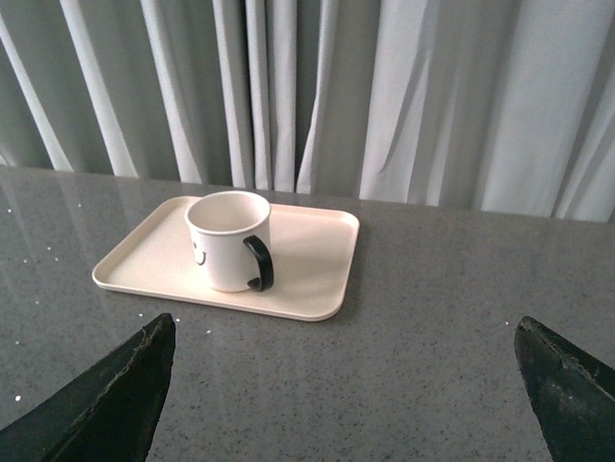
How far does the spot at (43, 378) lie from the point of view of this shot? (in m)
Roughly 0.378 metres.
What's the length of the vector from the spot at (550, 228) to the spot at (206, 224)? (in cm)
Roughly 48.5 centimetres.
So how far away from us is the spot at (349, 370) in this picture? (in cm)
Roughly 38.2 centimetres.
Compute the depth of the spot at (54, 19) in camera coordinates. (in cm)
Roughly 65.0 centimetres.
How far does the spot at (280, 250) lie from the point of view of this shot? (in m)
Roughly 0.547 metres.
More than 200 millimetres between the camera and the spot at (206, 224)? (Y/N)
Y.
